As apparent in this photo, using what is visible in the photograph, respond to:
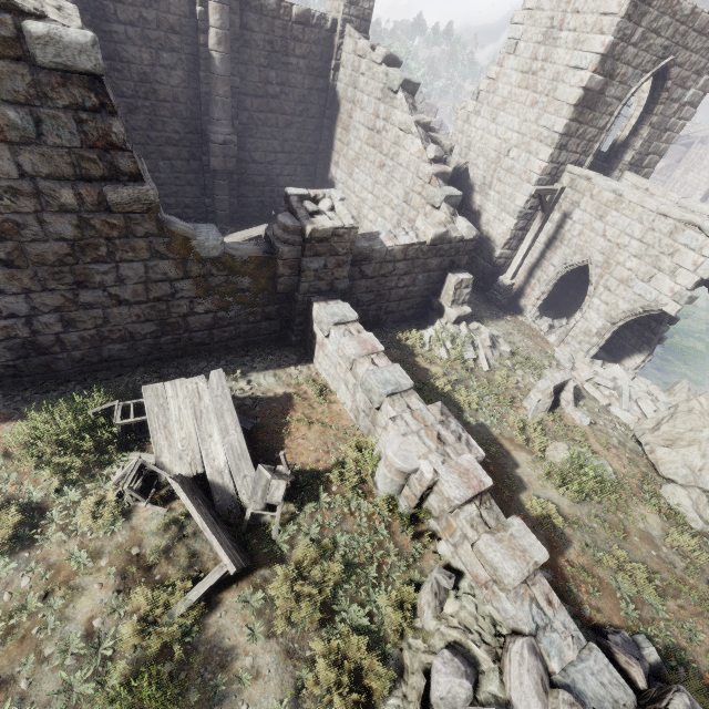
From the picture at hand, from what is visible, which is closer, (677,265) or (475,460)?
(475,460)

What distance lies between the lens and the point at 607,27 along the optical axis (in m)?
10.3

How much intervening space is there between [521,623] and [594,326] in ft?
35.6

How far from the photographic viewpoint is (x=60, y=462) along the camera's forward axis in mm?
5992

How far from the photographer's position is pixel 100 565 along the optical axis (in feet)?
16.5

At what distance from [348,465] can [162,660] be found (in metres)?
3.76

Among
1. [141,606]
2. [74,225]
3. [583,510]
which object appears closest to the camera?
[141,606]

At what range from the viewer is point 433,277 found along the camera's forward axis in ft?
37.0

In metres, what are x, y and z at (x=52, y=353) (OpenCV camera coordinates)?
(-6.02, -0.01, 7.07)

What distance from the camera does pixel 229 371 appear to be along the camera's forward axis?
8344 mm

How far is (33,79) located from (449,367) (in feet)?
32.1

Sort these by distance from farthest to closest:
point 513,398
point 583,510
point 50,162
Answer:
point 513,398 > point 583,510 > point 50,162

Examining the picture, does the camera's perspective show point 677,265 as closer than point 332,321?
No

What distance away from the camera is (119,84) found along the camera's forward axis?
11.7 meters

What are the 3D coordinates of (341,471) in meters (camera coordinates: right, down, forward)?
(-0.25, 2.29, 6.96)

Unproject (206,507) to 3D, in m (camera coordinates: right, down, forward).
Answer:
(-2.35, 2.43, 5.62)

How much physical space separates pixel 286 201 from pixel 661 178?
58353mm

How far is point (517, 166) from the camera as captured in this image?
13461 millimetres

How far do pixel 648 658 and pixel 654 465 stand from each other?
183 inches

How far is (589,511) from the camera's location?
286 inches

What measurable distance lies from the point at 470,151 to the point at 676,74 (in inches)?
268

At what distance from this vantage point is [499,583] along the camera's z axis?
500 centimetres

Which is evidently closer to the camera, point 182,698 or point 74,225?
point 182,698
